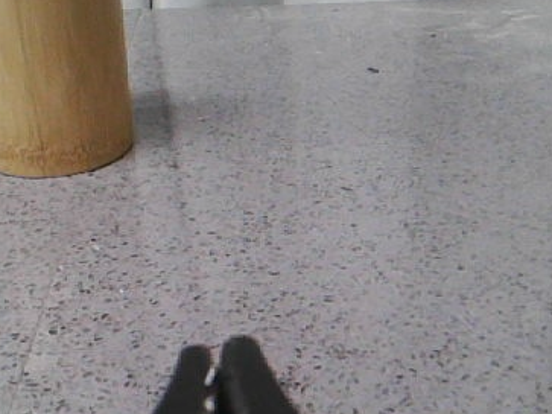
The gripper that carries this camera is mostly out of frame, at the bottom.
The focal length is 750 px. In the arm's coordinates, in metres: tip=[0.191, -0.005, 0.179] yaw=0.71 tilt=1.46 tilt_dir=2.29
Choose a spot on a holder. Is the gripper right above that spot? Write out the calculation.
Holder: at (34, 23)
Spot straight below the gripper: below the picture
Gap right in the picture ≈ -0.080 m
Gap up in the picture ≈ 0.229 m
Picture right, in the arm's axes = (cos(yaw), sin(yaw)) = (cos(0.71), sin(0.71)) = (0.758, 0.652)
Picture up, in the arm's axes = (-sin(yaw), cos(yaw)) = (-0.652, 0.758)
Move = gap right · picture right + gap up · picture up = -0.080 · (0.758, 0.652) + 0.229 · (-0.652, 0.758) = (-0.210, 0.121) m
Target = tip + move = (0.191, -0.005) + (-0.210, 0.121) = (-0.019, 0.116) m
Distance to move = √((-0.210)² + 0.121²) = 0.242 m
Lined up (within 0.02 m)? 0.242 ≥ 0.02, so no
